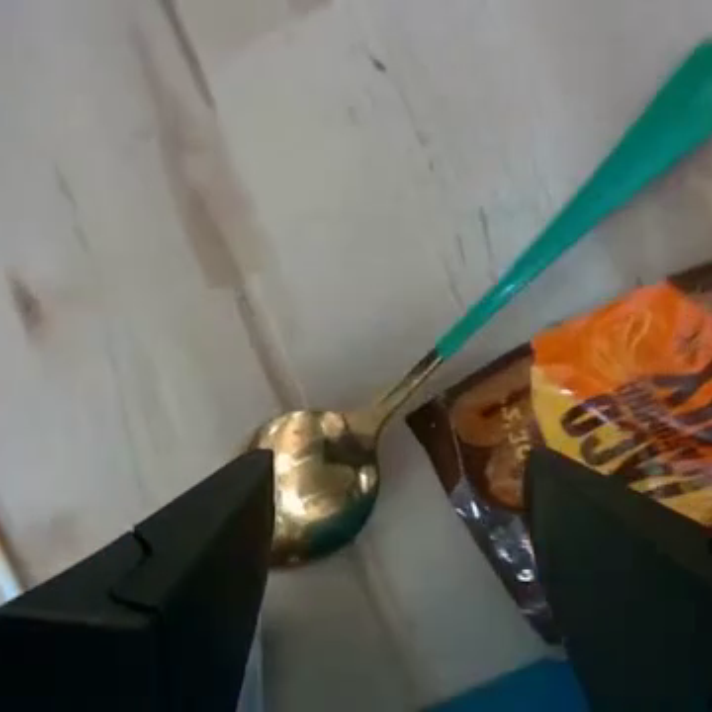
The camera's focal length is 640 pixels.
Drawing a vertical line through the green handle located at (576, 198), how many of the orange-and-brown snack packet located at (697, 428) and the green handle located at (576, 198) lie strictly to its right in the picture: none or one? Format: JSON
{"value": "one"}
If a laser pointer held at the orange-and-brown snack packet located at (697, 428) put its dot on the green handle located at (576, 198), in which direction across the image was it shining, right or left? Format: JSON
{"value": "left"}
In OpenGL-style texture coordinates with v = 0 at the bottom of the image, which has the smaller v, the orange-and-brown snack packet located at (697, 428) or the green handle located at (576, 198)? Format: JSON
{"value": "the orange-and-brown snack packet"}
